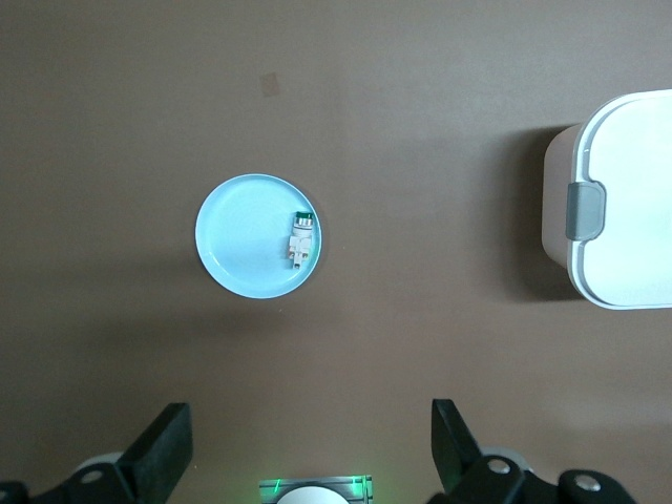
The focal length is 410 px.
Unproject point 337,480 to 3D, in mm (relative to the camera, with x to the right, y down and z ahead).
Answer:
(-3, 390, 704)

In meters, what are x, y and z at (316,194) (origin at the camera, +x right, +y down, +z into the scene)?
(-0.034, -0.090, 0.595)

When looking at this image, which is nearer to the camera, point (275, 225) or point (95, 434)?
point (275, 225)

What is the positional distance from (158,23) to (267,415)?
2.000 feet

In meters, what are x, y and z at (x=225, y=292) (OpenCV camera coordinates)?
(-0.177, 0.056, 0.631)

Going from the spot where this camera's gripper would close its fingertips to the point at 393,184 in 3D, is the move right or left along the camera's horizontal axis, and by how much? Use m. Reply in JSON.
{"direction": "right", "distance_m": 0.088}

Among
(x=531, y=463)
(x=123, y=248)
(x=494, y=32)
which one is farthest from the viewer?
(x=531, y=463)

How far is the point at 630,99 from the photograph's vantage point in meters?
0.418

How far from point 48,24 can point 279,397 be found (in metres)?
0.636

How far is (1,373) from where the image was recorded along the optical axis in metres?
0.670

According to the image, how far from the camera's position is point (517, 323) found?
63.2cm

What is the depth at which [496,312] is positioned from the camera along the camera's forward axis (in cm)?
62.9

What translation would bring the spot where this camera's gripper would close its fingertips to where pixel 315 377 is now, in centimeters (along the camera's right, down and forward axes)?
(-2.9, 13.5, 49.6)

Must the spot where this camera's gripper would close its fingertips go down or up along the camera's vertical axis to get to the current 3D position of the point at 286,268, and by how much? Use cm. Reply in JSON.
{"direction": "up", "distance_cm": 4.4}

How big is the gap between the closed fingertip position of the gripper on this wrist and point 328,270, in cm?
45.8

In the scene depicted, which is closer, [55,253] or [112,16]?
[112,16]

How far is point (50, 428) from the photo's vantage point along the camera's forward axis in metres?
0.693

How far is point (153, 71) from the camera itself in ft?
1.844

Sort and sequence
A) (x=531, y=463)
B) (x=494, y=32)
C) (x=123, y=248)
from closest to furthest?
(x=494, y=32) < (x=123, y=248) < (x=531, y=463)

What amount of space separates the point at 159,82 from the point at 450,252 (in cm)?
48.4

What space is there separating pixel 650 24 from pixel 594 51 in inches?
2.89

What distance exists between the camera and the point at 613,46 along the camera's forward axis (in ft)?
1.779

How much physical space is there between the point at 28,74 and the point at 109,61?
0.385ft

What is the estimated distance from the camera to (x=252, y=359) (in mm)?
655

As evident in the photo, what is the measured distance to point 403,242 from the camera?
60.8 centimetres

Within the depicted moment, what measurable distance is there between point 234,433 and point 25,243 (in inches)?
17.62

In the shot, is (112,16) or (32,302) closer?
(112,16)
